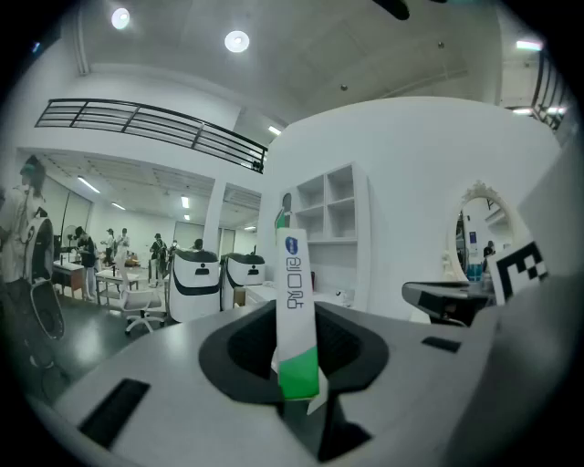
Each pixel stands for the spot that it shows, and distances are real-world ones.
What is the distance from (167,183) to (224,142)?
6.210 ft

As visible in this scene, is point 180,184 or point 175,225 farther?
point 175,225

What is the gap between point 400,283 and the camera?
0.848 meters

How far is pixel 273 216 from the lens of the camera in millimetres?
2381

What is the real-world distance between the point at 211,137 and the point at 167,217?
4.263 metres

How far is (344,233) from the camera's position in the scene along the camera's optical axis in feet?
4.185

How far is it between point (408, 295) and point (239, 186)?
2952 millimetres

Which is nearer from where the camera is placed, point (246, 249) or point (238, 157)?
point (238, 157)

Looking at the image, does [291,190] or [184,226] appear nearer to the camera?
[291,190]

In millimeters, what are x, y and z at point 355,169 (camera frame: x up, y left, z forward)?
(525, -518, 1013)

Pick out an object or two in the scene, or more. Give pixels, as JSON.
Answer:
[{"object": "pack", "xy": [294, 311]}]

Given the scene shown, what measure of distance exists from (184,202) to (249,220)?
87.10 inches

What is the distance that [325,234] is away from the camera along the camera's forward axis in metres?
1.165

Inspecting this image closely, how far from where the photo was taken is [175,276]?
1284mm

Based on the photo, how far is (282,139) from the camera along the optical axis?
2707 millimetres

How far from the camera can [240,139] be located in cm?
280.7

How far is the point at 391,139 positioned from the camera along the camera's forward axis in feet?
3.246

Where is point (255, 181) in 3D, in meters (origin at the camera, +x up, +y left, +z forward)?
(1.114, 0.786, 2.839)
